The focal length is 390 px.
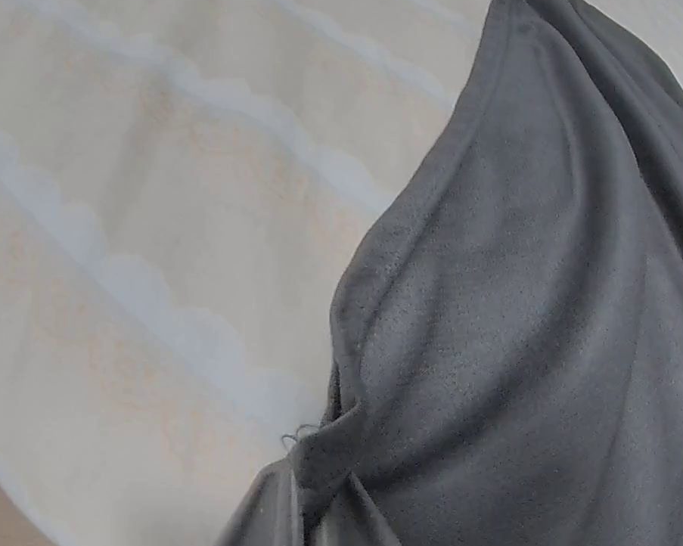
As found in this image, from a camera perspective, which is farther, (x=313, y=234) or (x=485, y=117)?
(x=485, y=117)

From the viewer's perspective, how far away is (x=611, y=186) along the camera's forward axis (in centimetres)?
15.7

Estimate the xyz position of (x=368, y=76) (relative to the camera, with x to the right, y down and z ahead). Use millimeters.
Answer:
(13, -88, 165)

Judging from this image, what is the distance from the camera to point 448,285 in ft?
0.42

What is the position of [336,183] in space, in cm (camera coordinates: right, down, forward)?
(-0.2, -3.1, 13.6)

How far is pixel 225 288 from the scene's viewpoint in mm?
113

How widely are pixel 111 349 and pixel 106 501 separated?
0.140ft

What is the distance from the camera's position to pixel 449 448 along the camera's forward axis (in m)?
0.11

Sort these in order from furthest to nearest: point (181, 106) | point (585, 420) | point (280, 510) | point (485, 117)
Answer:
point (485, 117), point (181, 106), point (585, 420), point (280, 510)

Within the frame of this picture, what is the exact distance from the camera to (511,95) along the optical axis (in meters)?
0.18

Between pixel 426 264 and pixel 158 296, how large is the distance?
0.09 metres

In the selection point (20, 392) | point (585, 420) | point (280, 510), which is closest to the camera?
point (280, 510)

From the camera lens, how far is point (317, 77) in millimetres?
158

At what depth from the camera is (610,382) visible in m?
0.12

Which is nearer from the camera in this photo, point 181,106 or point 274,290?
point 274,290

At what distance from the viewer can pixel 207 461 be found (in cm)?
9.4

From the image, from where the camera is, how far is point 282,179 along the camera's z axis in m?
0.13

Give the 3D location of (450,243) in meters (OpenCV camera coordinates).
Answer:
(0.037, -0.010, 0.133)

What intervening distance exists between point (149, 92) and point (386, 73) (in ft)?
0.34

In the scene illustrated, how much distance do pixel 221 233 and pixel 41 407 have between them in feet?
0.25

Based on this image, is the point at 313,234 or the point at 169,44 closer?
the point at 313,234

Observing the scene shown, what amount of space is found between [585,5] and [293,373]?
342 mm

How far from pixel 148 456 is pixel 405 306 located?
0.281 feet
